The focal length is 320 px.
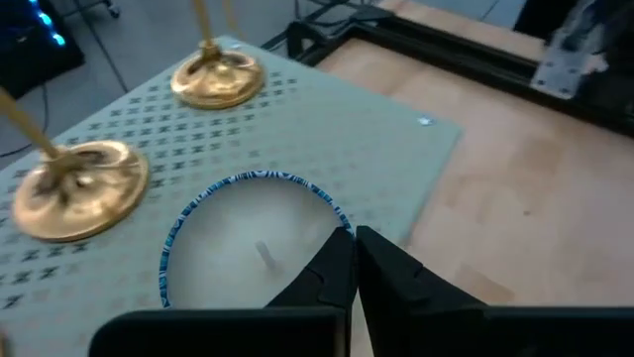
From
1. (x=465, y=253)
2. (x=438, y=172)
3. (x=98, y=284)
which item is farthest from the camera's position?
(x=465, y=253)

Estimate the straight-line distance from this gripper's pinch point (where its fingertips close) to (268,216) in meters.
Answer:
0.031

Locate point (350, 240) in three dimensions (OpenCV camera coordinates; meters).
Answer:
(0.009, 0.017, 0.093)

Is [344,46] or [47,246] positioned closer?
[47,246]

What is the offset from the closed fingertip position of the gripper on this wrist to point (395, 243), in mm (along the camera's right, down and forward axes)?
(28, 12, 50)

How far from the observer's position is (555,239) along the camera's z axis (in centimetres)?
31.1

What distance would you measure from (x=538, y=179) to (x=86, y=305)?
0.412m

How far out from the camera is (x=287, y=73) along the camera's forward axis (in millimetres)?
244

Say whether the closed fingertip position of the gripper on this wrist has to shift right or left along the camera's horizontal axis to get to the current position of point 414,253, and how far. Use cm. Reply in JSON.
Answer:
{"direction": "right", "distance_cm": 7.9}

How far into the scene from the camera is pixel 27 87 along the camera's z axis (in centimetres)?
178.2

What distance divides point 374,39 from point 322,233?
0.481 metres

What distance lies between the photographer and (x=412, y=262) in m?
0.077

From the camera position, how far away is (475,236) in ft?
1.028

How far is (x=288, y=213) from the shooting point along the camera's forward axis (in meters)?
0.120

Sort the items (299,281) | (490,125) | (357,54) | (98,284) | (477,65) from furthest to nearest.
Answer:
(357,54)
(477,65)
(490,125)
(98,284)
(299,281)

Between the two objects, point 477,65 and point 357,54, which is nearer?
point 477,65

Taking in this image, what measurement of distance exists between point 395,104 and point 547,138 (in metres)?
0.286

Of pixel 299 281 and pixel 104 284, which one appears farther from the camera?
pixel 104 284

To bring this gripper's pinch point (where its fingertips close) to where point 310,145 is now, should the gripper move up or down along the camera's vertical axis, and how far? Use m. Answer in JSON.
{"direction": "up", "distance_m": 0.042}

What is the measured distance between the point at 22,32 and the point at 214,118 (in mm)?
2222

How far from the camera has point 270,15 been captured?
91.01 inches

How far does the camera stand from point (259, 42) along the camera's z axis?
2093 millimetres

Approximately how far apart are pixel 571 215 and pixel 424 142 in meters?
0.239

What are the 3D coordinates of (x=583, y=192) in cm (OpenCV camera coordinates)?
(28.7, 1.2, 34.5)

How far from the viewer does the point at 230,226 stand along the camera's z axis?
0.382ft

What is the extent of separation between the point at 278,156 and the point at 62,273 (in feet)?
0.399

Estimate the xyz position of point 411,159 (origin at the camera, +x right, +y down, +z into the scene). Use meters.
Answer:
(0.055, -0.014, 0.193)
